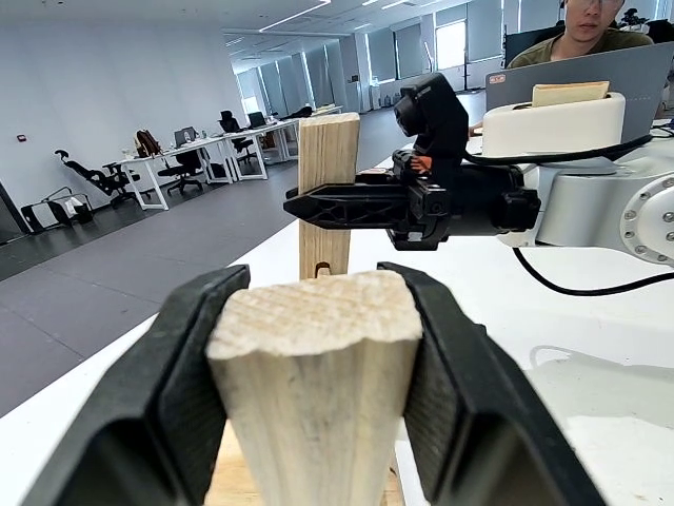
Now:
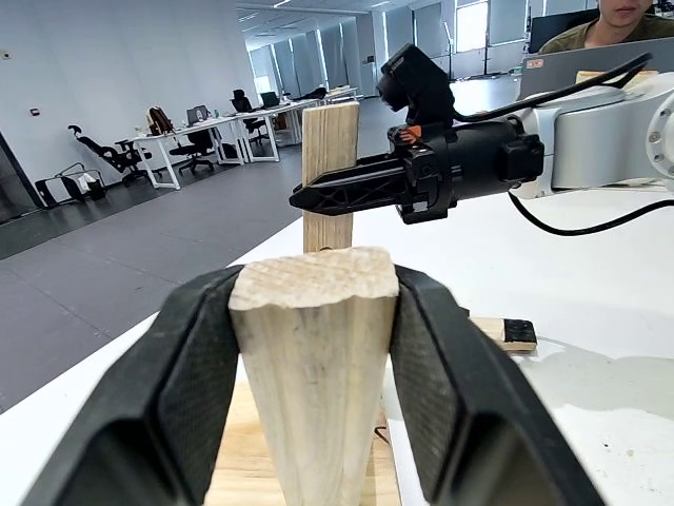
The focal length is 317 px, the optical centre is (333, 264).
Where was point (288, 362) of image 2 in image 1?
moved
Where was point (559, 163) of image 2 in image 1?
moved
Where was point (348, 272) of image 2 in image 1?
moved
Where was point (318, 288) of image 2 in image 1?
moved
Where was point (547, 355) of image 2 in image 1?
hidden
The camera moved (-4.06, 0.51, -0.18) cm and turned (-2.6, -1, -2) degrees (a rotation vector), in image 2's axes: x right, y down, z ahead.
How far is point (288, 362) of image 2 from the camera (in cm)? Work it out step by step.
Match in image 1: it moved, so can't triangulate
Estimated depth: about 8.4 cm
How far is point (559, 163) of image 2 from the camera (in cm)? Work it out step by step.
Match in image 1: it moved, so can't triangulate
Estimated depth: about 20.9 cm
